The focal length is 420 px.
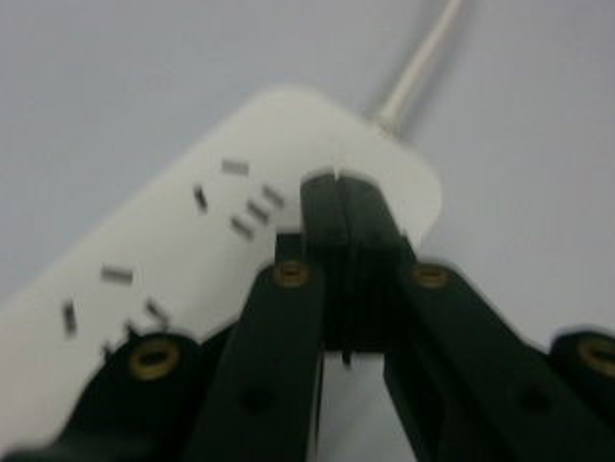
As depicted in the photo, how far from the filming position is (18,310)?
96 mm

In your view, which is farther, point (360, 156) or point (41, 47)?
point (41, 47)

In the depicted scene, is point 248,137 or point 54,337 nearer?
point 54,337

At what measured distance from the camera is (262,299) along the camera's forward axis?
7.1 cm

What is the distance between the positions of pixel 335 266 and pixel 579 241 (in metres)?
0.12

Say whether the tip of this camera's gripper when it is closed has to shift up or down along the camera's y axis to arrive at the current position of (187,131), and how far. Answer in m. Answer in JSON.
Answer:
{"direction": "up", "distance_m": 0.034}

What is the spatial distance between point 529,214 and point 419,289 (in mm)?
107

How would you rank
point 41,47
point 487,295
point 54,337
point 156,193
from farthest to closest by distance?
point 41,47, point 487,295, point 156,193, point 54,337

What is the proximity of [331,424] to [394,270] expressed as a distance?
61 millimetres

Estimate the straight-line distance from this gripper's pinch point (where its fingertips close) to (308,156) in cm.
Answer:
2.4

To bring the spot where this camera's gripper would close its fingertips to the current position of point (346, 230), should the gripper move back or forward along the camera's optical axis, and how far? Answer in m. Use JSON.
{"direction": "back", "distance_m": 0.022}

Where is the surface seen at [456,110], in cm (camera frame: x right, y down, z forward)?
(6.5, -5.2, 18.1)

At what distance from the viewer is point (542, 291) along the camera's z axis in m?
0.14

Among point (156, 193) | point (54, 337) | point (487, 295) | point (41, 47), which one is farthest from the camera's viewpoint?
point (41, 47)

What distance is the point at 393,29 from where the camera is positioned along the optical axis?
0.669 feet

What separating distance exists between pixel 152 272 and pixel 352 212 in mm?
52

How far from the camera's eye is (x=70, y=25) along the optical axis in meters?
0.19

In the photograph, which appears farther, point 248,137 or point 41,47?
point 41,47

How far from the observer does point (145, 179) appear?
152 millimetres

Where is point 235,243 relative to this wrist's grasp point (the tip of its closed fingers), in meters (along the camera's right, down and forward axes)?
(-0.024, 0.008, 0.001)

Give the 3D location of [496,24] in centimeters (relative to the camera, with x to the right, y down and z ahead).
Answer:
(9.7, -10.6, 21.3)

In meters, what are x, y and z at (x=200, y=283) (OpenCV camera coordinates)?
(-0.026, 0.013, 0.103)

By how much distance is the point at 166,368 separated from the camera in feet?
0.20

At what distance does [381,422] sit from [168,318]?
0.07 meters

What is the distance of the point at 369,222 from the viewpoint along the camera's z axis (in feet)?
0.29

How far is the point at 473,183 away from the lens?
163mm

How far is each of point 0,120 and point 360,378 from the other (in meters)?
0.16
